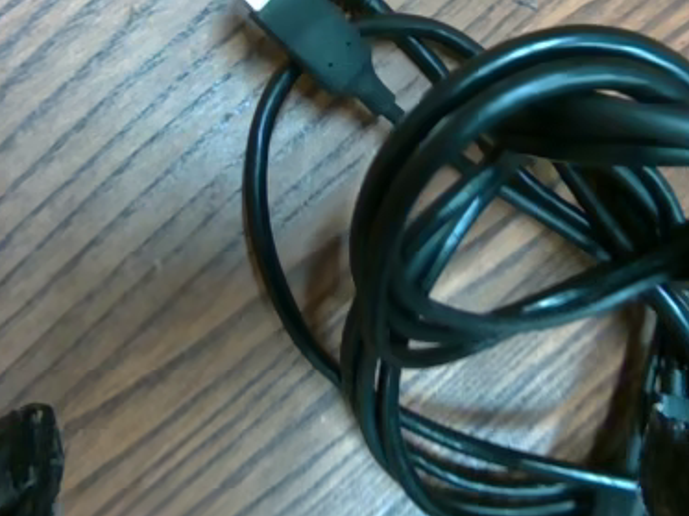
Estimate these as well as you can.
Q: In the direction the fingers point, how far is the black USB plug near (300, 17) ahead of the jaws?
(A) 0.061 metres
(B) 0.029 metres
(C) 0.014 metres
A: (A) 0.061 metres
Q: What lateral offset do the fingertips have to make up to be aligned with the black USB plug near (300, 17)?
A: Left by 0.012 metres.
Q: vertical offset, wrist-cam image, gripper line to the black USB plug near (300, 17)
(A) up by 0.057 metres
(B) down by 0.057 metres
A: (A) up by 0.057 metres
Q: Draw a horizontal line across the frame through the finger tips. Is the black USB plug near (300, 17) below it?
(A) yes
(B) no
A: (B) no
